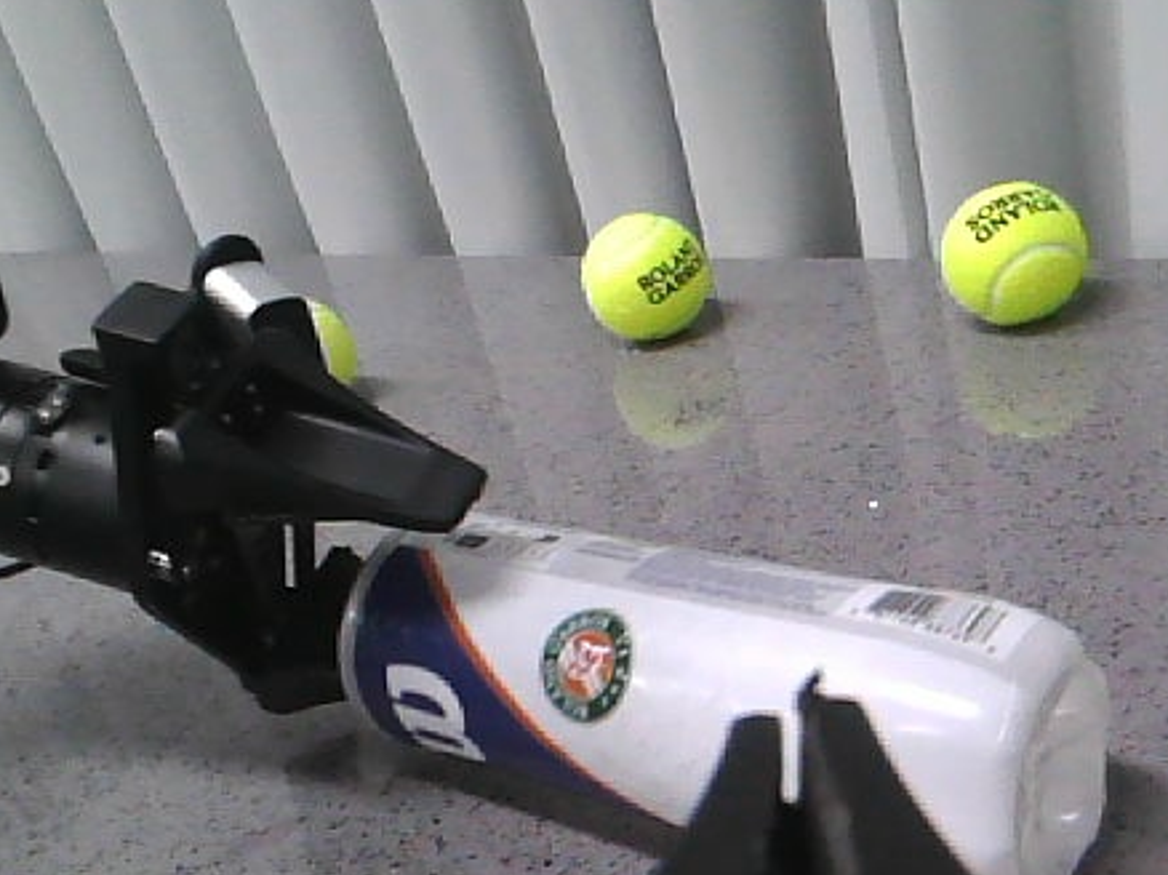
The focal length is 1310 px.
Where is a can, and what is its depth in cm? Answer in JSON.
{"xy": [945, 700], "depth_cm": 28.5}
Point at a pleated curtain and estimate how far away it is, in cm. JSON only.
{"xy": [812, 25], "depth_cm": 72.9}
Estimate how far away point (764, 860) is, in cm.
8.7
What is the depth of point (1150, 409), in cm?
53.7
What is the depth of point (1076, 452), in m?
0.517
